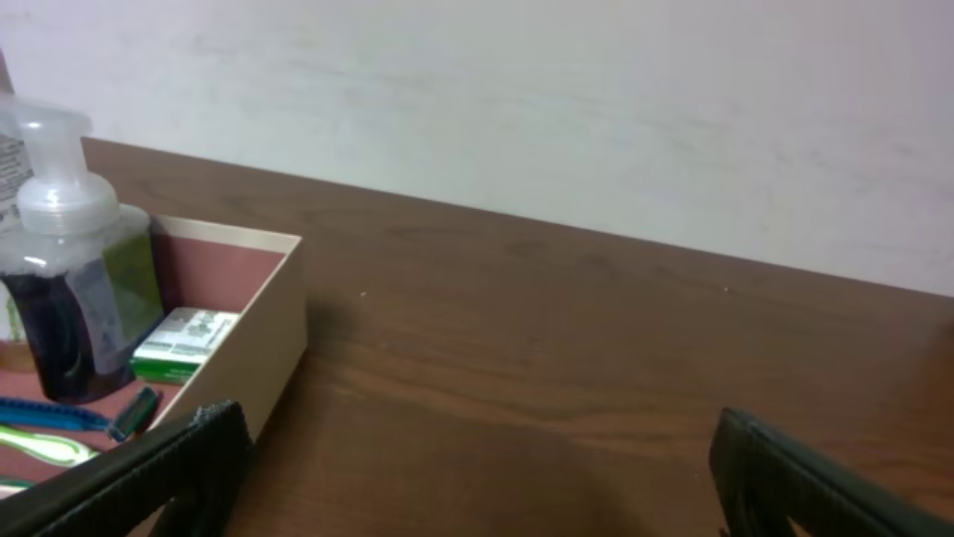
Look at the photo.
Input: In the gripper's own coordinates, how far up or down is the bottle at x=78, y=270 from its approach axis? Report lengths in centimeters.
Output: 3.5 down
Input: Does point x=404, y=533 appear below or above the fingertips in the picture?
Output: below
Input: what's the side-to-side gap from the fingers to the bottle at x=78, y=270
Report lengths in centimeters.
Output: 20.8 to the left
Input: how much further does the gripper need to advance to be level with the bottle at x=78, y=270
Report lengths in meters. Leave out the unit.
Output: 0.154
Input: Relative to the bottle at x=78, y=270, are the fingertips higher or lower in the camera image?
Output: lower
